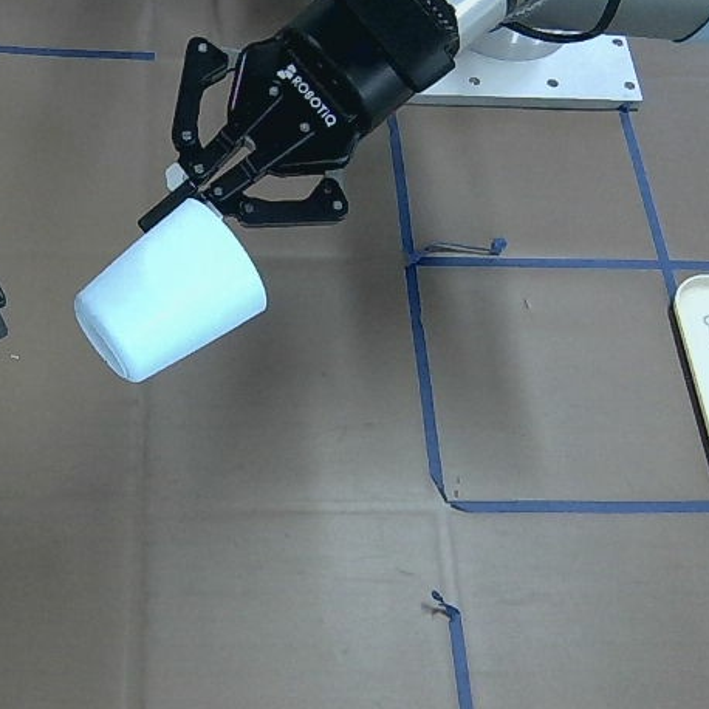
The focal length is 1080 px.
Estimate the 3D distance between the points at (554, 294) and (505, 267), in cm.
5.1
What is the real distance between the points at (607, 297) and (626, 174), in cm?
14.6
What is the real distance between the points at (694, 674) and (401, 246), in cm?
42.7
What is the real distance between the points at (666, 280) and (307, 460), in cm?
38.6
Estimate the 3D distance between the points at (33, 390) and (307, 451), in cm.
23.4
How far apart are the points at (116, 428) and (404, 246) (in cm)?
31.6
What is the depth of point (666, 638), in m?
0.826
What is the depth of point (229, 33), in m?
1.112
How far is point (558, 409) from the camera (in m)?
0.915
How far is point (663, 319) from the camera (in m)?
0.962
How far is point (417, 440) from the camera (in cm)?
89.8
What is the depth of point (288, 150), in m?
0.579
